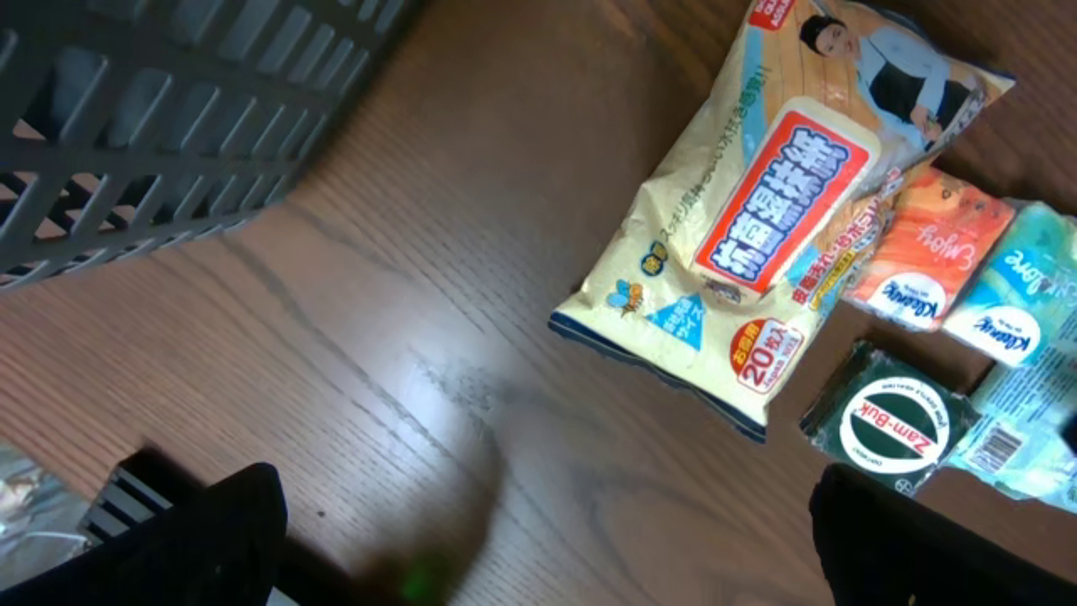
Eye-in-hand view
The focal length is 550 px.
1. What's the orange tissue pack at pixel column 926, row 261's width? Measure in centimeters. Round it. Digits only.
5
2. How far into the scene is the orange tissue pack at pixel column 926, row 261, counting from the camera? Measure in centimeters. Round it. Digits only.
27
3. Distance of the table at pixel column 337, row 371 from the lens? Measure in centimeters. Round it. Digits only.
34
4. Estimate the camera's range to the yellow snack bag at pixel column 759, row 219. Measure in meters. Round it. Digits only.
0.27
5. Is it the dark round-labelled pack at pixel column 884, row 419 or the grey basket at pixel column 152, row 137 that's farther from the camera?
dark round-labelled pack
